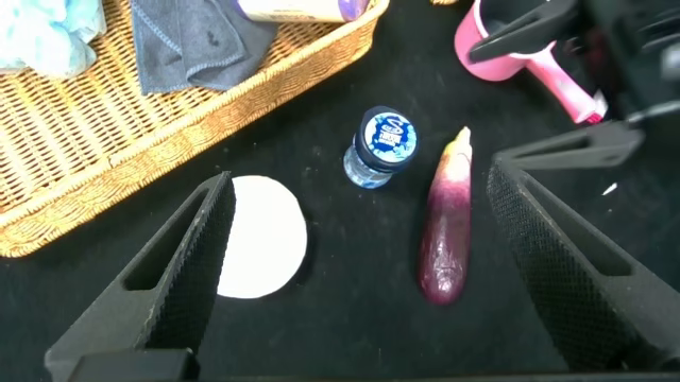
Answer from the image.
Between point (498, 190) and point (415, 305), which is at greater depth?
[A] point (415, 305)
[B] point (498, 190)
[A]
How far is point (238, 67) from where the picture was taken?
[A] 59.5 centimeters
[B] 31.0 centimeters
[B]
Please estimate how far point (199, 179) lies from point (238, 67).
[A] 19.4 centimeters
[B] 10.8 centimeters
[B]
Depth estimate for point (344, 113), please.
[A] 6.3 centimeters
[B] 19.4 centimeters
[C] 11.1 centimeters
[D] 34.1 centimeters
[D]
